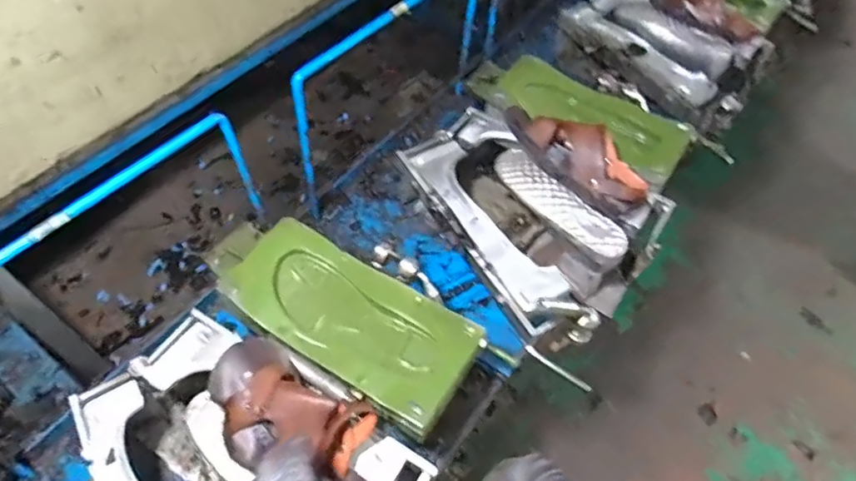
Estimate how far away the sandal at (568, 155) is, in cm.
92.5
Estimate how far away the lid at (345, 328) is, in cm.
79.9
